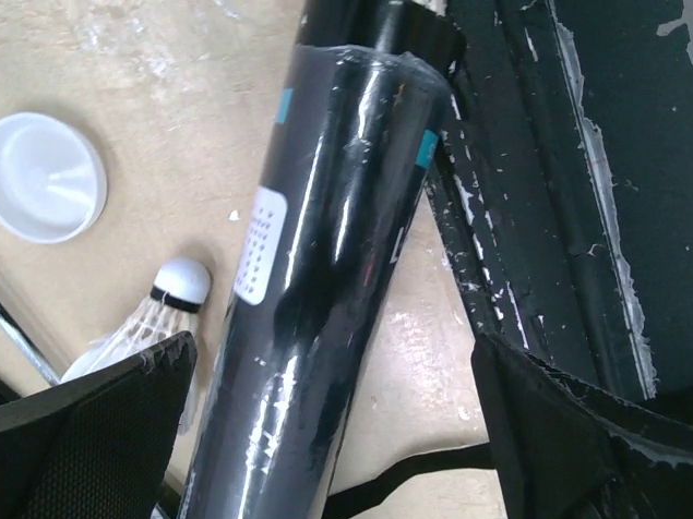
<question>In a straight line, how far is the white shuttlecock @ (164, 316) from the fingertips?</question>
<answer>12.1 cm.</answer>
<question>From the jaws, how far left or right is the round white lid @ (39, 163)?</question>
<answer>Left: 16.5 cm.</answer>
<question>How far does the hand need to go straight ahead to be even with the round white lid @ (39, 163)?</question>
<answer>12.2 cm.</answer>
